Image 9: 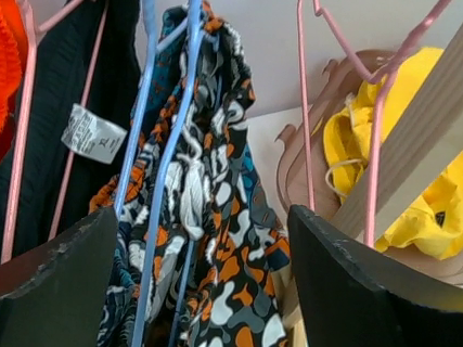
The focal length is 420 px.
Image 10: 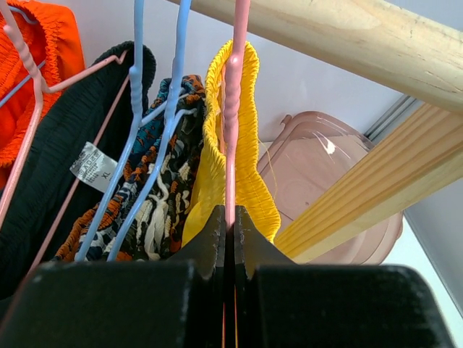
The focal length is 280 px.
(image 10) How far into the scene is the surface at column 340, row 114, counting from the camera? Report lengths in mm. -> 798 mm.
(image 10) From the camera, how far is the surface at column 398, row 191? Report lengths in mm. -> 157 mm.
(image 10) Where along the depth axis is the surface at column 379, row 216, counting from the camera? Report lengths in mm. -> 182 mm.
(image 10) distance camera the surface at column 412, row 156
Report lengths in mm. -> 148 mm.
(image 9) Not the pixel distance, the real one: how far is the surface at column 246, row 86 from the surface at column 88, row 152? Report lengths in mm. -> 151 mm.
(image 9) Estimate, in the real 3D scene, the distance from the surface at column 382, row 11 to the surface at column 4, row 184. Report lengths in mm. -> 659 mm.
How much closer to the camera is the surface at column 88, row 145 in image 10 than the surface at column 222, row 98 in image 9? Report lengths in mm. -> 89 mm.
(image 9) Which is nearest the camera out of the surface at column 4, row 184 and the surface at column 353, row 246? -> The surface at column 353, row 246.
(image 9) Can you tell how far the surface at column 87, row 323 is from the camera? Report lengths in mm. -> 108 mm.
